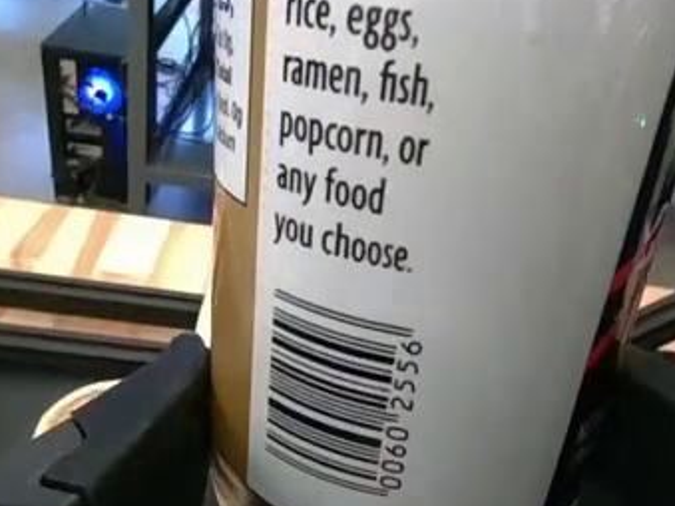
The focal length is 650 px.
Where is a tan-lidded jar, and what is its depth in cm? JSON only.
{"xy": [462, 30], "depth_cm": 6.2}
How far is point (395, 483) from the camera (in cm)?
7.9
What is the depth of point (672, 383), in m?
0.082
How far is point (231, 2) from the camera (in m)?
0.074
